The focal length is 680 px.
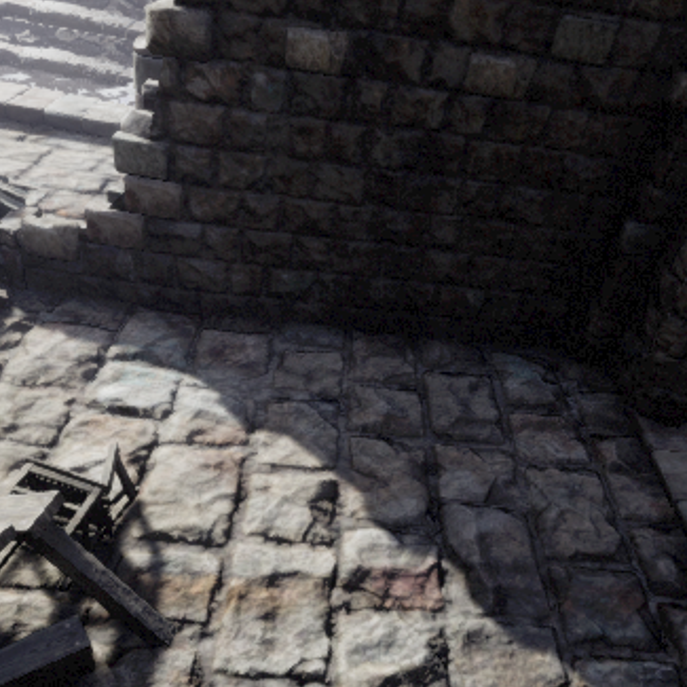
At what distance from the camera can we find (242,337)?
7762mm

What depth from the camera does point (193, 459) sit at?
6017 mm

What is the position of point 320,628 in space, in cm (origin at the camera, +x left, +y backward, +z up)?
(16, -471, -205)

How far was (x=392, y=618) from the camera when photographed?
4837 mm

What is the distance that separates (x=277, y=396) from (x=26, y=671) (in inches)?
137

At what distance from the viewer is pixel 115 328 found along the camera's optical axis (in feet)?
24.8

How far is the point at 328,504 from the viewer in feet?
18.8

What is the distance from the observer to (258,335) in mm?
7828

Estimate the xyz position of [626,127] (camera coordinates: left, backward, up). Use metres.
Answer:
(-2.83, -6.80, 2.12)

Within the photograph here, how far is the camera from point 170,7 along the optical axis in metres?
6.38

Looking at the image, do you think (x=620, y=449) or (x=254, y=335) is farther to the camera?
(x=254, y=335)

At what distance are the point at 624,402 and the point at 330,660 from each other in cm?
459

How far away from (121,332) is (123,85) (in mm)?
10986

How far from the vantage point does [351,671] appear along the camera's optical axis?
4458 mm

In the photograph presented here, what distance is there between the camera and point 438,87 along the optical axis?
673 cm

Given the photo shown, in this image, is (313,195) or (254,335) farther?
(254,335)

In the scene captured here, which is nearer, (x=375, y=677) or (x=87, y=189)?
(x=375, y=677)

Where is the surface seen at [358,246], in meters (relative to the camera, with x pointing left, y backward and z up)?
(-0.18, -7.62, 1.05)

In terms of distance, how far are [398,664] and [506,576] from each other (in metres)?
1.24

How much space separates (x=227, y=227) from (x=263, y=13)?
2.13 metres

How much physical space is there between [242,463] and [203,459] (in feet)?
1.11

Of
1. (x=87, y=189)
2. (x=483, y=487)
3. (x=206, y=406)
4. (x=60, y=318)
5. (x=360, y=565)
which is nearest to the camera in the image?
(x=360, y=565)

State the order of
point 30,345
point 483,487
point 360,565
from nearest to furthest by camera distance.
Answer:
point 360,565, point 483,487, point 30,345
